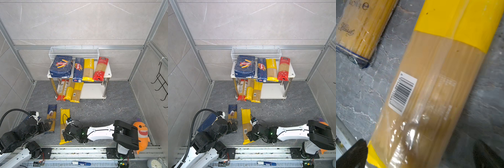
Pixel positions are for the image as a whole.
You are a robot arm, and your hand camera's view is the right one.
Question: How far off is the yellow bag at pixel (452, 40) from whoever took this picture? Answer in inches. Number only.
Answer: 4.5

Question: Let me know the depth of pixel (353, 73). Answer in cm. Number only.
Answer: 19.4

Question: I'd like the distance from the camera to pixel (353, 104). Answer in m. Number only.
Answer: 0.188

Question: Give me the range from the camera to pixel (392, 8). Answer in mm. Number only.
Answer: 166

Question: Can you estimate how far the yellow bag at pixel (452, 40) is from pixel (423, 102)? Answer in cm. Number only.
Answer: 6.2

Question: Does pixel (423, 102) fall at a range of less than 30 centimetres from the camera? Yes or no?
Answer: yes

